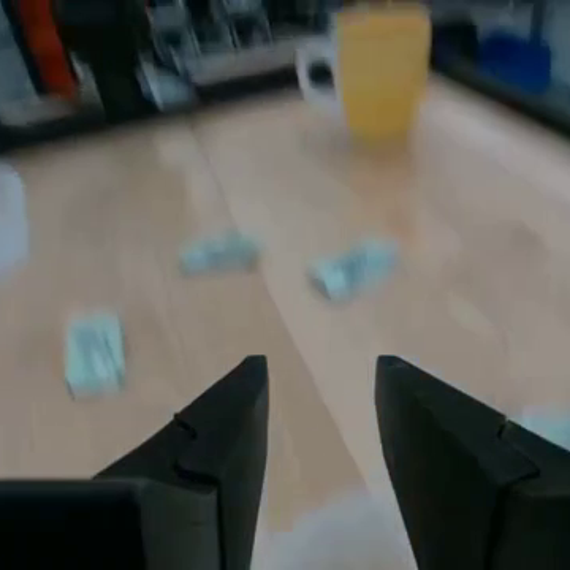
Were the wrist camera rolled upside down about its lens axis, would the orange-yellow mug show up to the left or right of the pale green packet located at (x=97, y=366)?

left

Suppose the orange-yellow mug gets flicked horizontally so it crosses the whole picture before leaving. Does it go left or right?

left

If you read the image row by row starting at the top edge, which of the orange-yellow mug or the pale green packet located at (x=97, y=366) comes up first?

the orange-yellow mug

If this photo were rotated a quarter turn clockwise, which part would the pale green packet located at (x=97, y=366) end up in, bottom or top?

top

